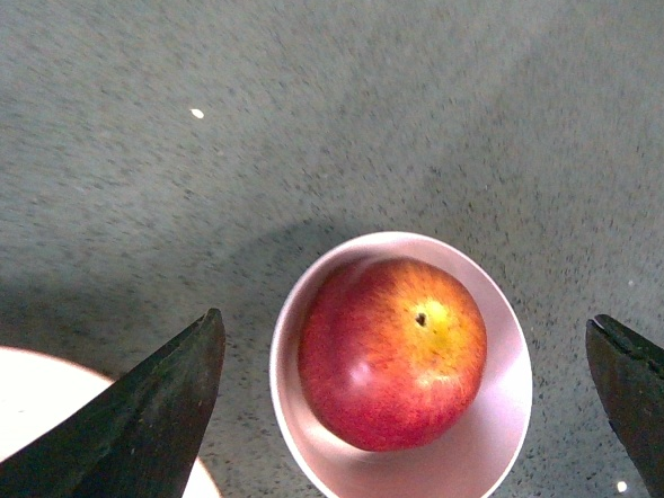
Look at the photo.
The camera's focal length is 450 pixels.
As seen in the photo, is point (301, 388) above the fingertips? No.
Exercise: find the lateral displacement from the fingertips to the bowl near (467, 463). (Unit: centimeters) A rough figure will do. right by 4
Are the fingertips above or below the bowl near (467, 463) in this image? Above.
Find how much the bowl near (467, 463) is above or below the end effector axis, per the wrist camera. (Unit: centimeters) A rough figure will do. down by 11
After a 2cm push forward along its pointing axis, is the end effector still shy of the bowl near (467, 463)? Yes.
